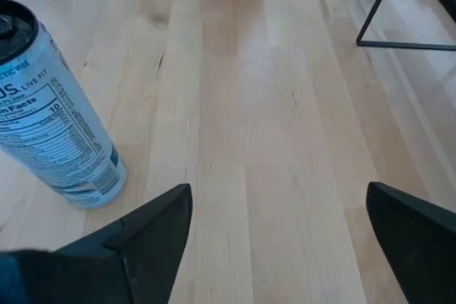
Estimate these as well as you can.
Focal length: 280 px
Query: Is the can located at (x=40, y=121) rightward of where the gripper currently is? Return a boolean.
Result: False
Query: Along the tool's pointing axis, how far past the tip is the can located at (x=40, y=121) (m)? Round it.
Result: The fingertips would draw level with the can located at (x=40, y=121) after a forward move of 0.05 m.
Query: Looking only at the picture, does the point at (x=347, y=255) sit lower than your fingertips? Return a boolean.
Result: True.
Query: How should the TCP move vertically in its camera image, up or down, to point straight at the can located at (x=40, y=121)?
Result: To point straight at the can located at (x=40, y=121), the robot's hand shifts in its camera picture up.
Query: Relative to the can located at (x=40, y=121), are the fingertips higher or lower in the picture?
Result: The fingertips are lower in the picture.
